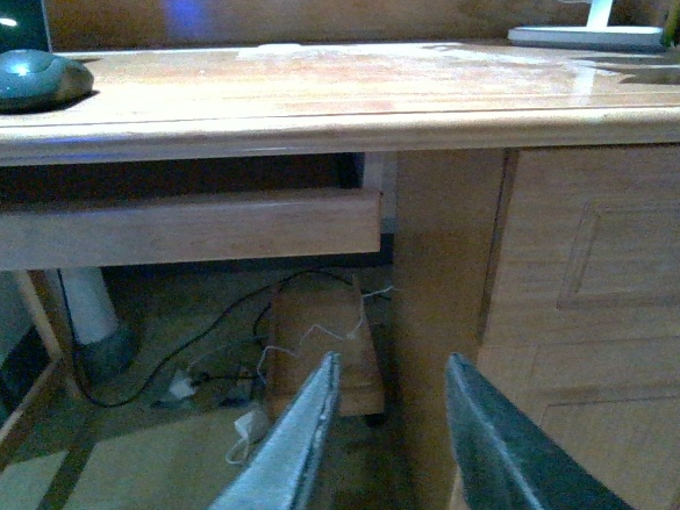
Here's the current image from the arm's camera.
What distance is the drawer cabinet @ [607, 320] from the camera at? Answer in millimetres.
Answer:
The drawer cabinet @ [607, 320] sits 426 millimetres from the camera.
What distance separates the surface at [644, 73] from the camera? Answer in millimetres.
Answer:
From the lens, the surface at [644, 73] is about 450 millimetres away.
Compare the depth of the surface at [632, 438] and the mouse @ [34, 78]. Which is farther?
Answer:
Comparing the surface at [632, 438] with the mouse @ [34, 78], the object at greater depth is the surface at [632, 438].
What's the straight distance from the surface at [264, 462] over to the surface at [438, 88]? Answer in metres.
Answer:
The surface at [264, 462] and the surface at [438, 88] are 0.390 metres apart.
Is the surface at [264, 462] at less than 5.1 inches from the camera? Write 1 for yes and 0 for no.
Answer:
1
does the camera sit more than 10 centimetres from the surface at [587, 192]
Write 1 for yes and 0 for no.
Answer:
1
